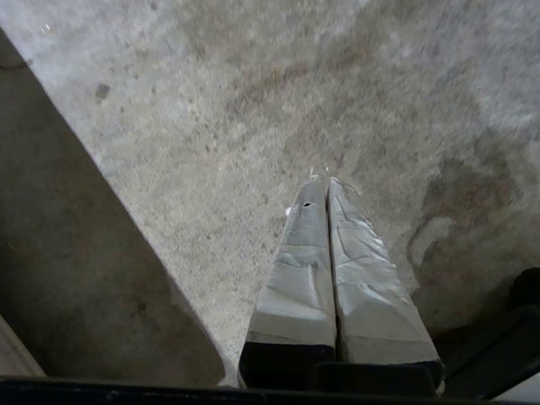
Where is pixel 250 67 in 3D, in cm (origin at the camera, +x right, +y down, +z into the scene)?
(-2.8, -18.9, 51.4)

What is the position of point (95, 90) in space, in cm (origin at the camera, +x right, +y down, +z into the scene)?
(-25.0, -16.1, 53.7)

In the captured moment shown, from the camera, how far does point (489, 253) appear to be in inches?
20.34

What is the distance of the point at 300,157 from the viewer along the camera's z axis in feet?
1.713

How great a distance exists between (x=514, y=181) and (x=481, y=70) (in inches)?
6.46

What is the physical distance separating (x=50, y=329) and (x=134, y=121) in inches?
13.98

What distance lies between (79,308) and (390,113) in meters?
0.554

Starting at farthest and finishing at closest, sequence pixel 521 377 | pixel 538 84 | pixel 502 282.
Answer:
pixel 502 282 > pixel 538 84 > pixel 521 377

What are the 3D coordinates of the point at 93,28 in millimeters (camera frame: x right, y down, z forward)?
(-248, -245, 527)

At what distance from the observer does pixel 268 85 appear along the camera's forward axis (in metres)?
0.515

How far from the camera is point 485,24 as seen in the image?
479 mm

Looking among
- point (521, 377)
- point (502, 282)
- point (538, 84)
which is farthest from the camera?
point (502, 282)

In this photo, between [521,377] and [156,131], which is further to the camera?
[156,131]

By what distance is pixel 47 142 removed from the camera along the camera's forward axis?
0.552 metres

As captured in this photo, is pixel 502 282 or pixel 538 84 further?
pixel 502 282

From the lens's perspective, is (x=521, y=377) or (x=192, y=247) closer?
(x=521, y=377)

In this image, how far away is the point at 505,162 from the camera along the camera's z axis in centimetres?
49.8

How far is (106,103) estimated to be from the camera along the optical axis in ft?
1.764

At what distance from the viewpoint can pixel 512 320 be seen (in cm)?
33.6

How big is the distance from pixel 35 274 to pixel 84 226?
112mm

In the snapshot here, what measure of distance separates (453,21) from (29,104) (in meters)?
0.611

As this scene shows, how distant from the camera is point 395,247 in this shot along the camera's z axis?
52.8cm

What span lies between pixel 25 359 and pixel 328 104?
494 millimetres
